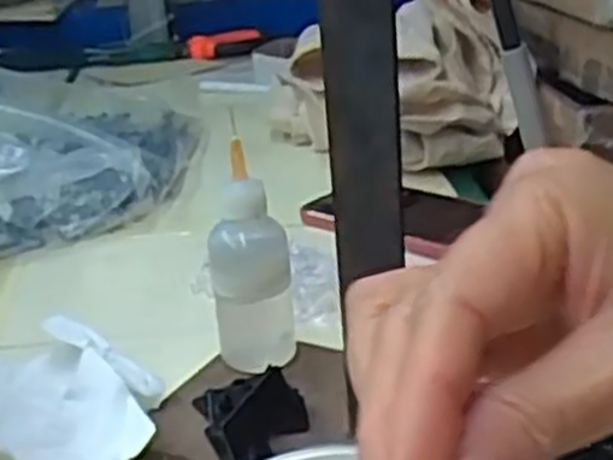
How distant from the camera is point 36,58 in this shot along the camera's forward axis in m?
1.100

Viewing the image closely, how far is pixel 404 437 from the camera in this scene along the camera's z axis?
17.6 centimetres

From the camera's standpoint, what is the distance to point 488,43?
712 mm

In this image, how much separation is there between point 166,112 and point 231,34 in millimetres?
357

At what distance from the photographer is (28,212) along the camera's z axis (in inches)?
23.98

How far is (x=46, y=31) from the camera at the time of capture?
45.08 inches

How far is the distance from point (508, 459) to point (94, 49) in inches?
41.39

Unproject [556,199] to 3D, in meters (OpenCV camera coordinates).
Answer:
(0.052, -0.006, 0.193)

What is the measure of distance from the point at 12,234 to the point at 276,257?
0.257 m

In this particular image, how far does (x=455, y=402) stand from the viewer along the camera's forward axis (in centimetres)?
17.7

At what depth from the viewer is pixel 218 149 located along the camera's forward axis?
804 millimetres

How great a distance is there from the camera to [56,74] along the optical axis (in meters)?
1.094

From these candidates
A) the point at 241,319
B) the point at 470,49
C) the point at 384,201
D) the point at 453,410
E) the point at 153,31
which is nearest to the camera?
the point at 453,410

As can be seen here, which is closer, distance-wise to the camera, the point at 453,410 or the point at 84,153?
the point at 453,410

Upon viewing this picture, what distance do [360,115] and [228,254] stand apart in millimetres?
119

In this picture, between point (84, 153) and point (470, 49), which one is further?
point (470, 49)

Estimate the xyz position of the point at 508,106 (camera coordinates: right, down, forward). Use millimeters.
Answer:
(151, -92, 700)

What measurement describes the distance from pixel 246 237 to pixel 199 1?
2.811 feet

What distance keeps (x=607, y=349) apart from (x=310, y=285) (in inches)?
13.23

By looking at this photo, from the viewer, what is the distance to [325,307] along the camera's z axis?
0.501 m

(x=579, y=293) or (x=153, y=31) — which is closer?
(x=579, y=293)

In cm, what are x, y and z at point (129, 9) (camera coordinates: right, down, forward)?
(-22.4, -27.9, 120.6)

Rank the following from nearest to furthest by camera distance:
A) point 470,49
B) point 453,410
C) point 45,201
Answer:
point 453,410 < point 45,201 < point 470,49
